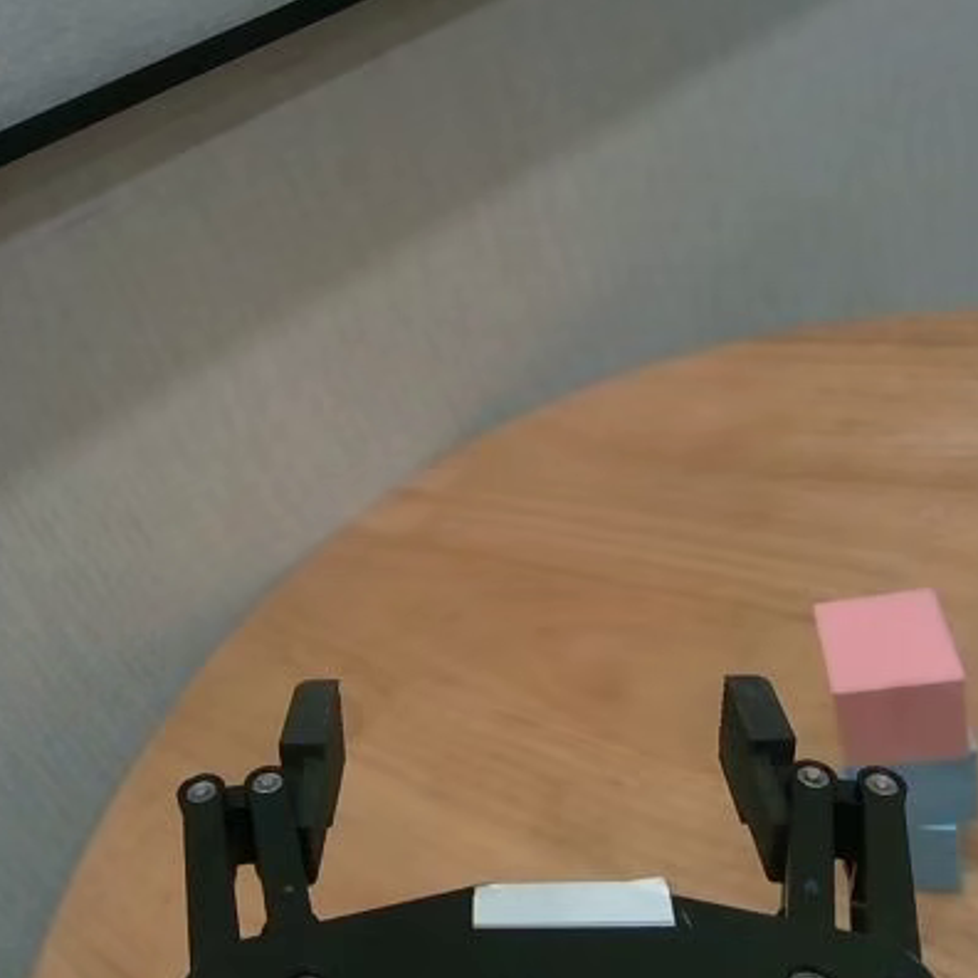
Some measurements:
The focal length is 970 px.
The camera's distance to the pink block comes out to 22.8 centimeters.
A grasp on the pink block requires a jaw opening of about 3.0 centimeters.
